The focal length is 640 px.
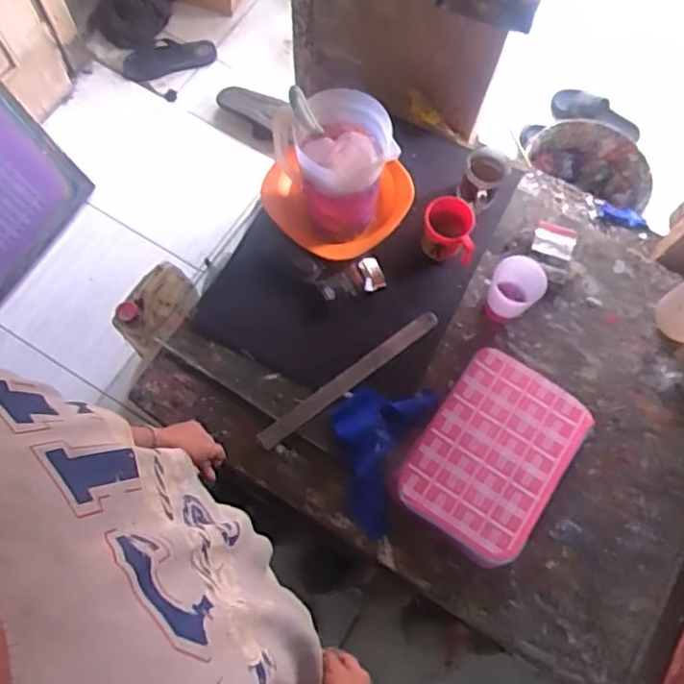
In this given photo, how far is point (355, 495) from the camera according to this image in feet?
3.09

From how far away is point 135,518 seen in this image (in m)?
0.33

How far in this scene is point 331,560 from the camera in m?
1.37

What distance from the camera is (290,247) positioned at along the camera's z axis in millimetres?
1061

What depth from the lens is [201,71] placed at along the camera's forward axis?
2183 millimetres

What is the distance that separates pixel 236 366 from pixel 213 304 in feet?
0.38

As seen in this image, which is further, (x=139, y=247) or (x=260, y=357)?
(x=139, y=247)

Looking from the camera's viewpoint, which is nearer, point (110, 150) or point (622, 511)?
point (622, 511)

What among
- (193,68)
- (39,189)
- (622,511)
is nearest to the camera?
(622,511)

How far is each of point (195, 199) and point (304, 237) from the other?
125.2 centimetres

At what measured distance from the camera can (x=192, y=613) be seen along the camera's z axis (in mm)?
300

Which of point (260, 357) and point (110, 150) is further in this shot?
point (110, 150)

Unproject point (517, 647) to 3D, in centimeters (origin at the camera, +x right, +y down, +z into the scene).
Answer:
(24.3, 42.2, 88.7)

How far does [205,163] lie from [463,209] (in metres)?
1.37

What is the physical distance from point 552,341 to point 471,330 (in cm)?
13.4

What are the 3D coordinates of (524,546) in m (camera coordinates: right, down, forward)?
(0.260, 0.291, 0.914)

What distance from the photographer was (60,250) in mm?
1861

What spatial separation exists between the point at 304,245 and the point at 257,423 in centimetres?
31.1

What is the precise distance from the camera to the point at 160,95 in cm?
213.0

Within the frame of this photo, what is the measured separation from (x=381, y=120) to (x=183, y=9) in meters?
1.81

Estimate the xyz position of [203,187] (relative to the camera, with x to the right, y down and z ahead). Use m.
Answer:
(-0.472, -0.524, 2.178)

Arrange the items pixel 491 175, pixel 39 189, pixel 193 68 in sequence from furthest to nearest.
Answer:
pixel 193 68 > pixel 39 189 > pixel 491 175

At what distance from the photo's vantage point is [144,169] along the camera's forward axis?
7.368 ft
